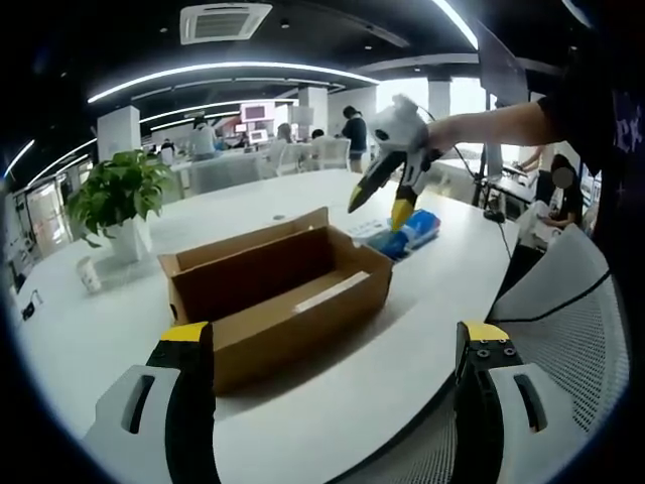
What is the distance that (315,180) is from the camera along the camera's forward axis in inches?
42.69

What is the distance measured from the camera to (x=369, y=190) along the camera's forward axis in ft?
1.135

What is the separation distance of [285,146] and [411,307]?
8.559 feet

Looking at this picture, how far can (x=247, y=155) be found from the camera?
113.0cm

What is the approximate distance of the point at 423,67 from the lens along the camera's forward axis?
3.718m

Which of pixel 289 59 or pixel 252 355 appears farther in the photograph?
pixel 289 59

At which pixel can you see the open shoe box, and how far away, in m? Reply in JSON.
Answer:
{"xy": [276, 291], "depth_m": 0.356}

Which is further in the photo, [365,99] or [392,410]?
[365,99]

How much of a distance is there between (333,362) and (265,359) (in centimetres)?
8.8

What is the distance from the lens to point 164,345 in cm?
6.6

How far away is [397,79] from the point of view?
4.469 m

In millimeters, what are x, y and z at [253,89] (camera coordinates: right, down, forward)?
(-2372, -4399, 5084)

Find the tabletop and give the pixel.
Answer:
(111, 334)

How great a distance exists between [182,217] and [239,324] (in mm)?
631

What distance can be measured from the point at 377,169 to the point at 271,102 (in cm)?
362.6

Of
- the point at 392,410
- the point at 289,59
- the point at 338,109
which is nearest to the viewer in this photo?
the point at 392,410

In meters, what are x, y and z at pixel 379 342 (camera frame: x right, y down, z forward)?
(0.066, 0.150, 0.264)

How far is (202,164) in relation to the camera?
1018mm

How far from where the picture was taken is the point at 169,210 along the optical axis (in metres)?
0.779
